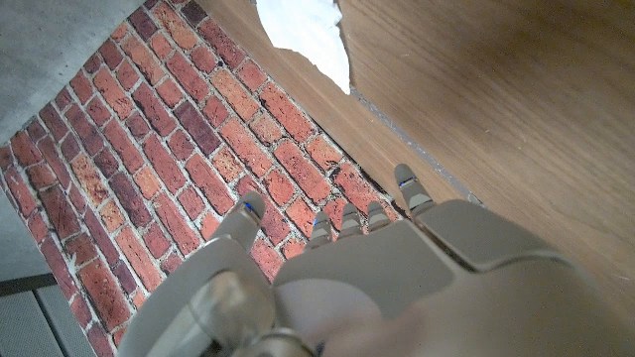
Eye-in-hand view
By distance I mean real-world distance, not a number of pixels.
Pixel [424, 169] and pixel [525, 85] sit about one hundred seventy millimetres from each other.
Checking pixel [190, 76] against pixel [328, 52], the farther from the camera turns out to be pixel [190, 76].
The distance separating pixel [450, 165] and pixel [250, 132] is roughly four hundred ninety-three millimetres.
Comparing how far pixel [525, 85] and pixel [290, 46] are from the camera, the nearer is pixel [525, 85].
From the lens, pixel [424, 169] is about two hundred eighty-nine millimetres away.
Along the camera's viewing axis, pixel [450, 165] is two hundred thirty-four millimetres out.
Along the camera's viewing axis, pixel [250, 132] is five hundred ninety-eight millimetres out.
